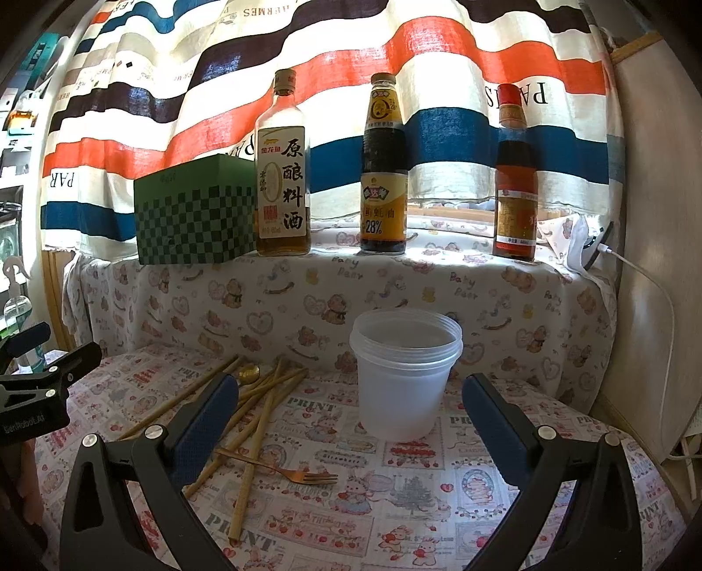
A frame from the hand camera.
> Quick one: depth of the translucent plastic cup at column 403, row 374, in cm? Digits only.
19.0
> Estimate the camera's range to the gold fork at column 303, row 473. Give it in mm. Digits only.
181
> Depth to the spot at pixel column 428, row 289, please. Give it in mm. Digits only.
290
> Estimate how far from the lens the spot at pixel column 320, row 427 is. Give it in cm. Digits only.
24.0
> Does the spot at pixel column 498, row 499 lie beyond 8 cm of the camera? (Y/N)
Y.
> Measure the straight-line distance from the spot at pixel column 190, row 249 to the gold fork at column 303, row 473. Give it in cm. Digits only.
28.6
